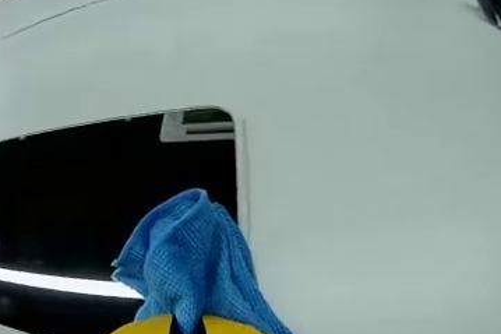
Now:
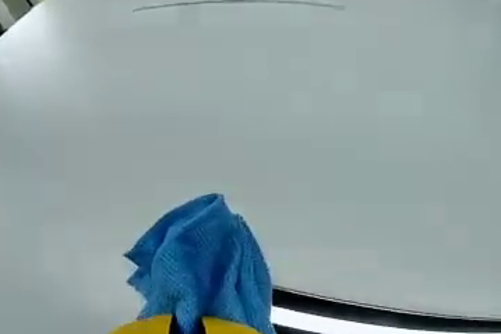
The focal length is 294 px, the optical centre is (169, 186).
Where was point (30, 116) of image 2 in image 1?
out of view
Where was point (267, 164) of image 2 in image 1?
[43, 90]
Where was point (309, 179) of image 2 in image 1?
[61, 88]
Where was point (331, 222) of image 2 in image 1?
[67, 101]
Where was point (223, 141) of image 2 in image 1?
[27, 89]
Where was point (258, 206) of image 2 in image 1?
[34, 109]
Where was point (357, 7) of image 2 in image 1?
out of view
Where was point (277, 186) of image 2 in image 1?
[45, 97]
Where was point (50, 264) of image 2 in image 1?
out of view
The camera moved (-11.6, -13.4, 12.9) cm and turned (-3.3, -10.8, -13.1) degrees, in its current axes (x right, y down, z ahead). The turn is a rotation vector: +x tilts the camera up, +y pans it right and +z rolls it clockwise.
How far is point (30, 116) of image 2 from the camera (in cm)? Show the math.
Same point in image 1: out of view, so can't triangulate
Estimated depth ~ 30.2 cm
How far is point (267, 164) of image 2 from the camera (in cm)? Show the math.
Same point in image 1: (43, 90)
Lens distortion: too large to triangulate
Estimated depth ~ 18.0 cm
